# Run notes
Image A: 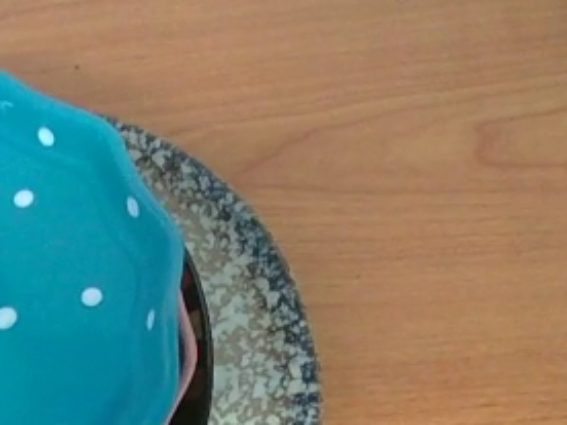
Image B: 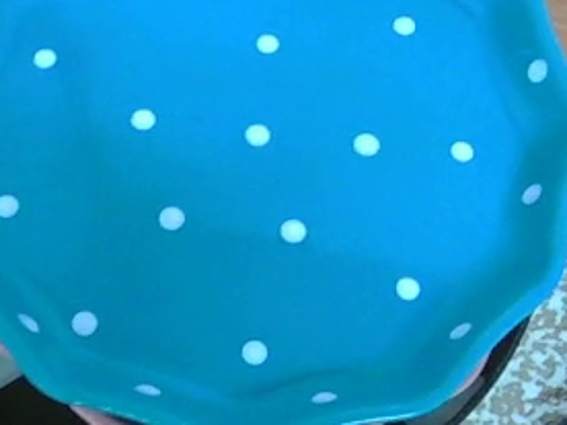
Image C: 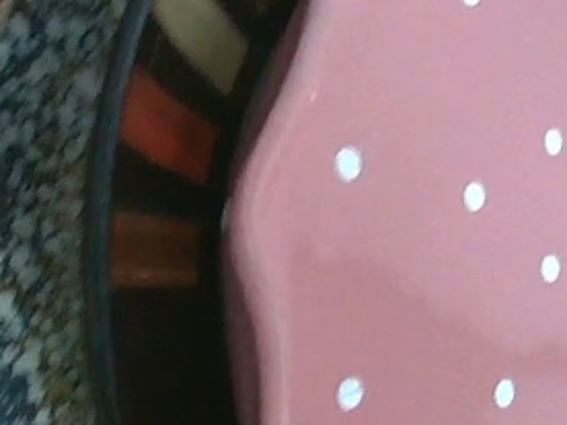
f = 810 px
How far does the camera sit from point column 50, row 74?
Depth: 14.0 cm.
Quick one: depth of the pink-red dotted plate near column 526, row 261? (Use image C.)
Looks like 18.8 cm.
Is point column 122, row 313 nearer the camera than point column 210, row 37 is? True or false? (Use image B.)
true
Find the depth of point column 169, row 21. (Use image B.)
It's roughly 26.2 cm from the lens.
